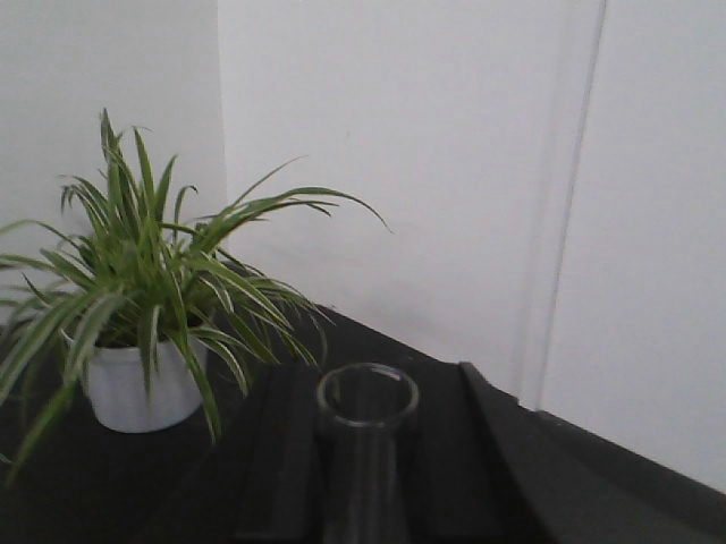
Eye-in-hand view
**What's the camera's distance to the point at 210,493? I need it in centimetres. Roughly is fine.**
8

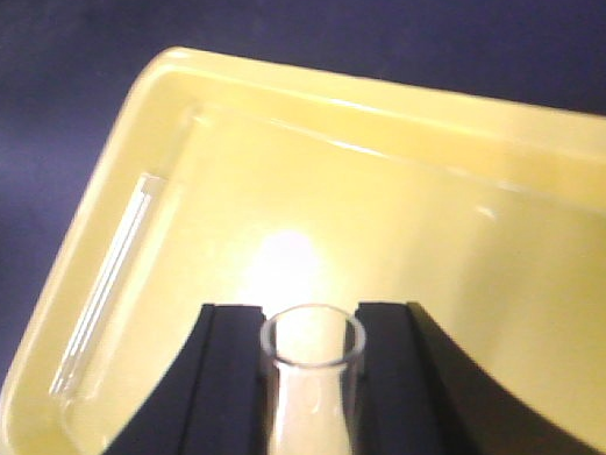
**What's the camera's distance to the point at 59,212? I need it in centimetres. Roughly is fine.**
43

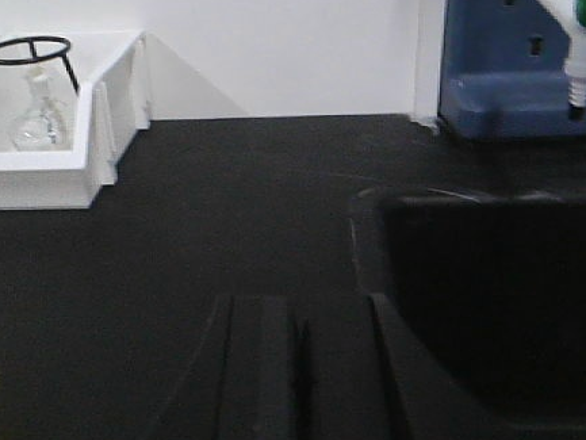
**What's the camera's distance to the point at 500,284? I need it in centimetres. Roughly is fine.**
63

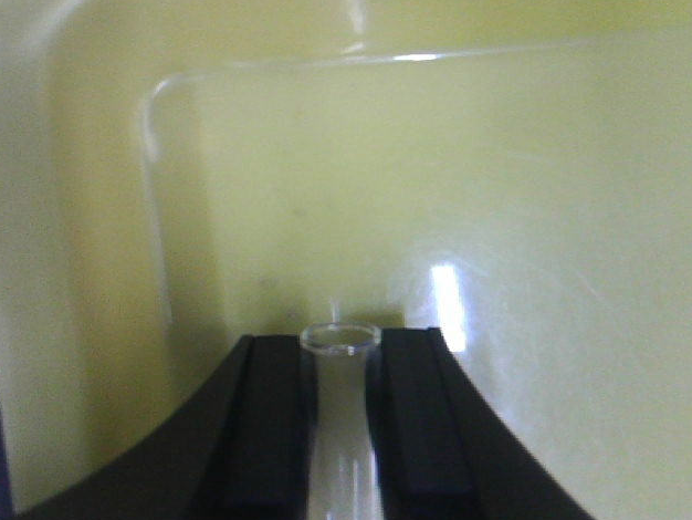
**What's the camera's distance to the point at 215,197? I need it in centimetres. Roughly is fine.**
13

